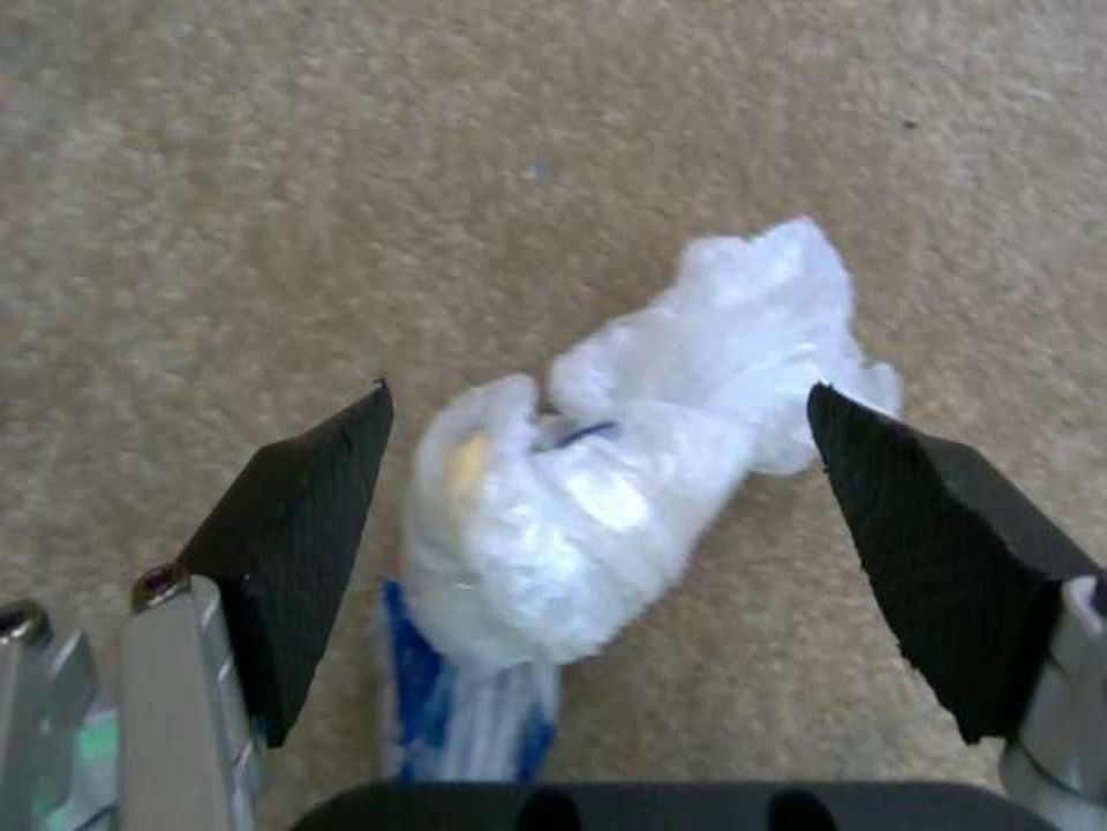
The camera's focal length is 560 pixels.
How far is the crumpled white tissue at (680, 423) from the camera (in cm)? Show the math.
True size ≈ 14.3 cm
Endpoints: (408, 603), (852, 310)
Apparent size = √((852 - 408)² + (603 - 310)²) = 532 px
Depth = focal length · true size / apparent size = 560 · 14.3 / 532 = 15.1 cm
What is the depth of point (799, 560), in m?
0.17
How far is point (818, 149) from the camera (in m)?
0.21
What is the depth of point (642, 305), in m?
0.19
